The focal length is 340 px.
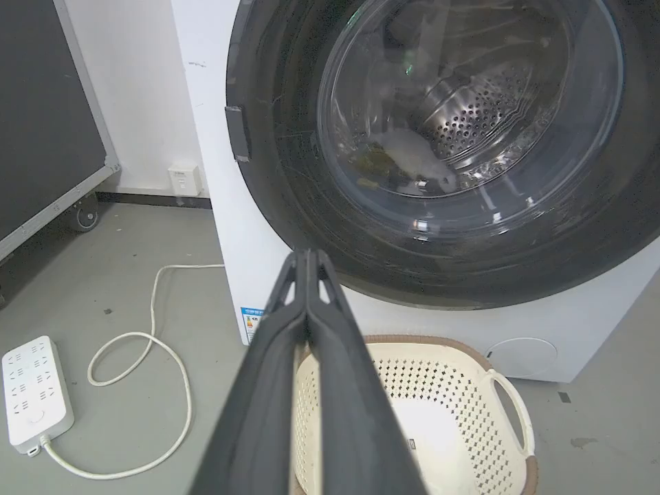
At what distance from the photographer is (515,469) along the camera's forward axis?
16.29 inches

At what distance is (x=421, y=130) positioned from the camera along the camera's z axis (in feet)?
1.350

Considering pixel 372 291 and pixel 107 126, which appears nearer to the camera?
pixel 372 291

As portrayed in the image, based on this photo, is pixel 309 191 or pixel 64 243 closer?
pixel 309 191

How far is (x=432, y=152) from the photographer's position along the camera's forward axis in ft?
1.398

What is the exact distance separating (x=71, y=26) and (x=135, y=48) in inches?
6.96

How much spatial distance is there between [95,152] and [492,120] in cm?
111.1

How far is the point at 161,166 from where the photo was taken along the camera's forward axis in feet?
3.574

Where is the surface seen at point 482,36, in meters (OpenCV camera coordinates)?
(0.155, -0.215, 0.338)

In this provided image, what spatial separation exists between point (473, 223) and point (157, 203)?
1.118 m

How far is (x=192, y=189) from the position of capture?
1.103m

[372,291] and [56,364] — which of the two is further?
[56,364]

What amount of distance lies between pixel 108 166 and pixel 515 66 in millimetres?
1163

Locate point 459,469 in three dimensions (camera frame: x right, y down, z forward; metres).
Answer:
(0.197, 0.338, 0.520)

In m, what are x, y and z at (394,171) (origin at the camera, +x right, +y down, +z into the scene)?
(0.084, -0.100, 0.443)

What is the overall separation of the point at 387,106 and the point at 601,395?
2.153 ft

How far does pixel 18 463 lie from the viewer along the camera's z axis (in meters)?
0.514

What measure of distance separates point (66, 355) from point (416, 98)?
84.0 centimetres

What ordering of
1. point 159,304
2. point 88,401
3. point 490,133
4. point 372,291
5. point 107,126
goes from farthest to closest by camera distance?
point 107,126 → point 159,304 → point 88,401 → point 372,291 → point 490,133

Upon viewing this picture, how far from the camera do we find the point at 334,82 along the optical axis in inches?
14.65

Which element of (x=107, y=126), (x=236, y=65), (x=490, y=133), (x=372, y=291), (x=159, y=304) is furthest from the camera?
(x=107, y=126)

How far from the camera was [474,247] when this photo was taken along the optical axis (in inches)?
16.59

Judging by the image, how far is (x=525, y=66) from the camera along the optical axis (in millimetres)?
353
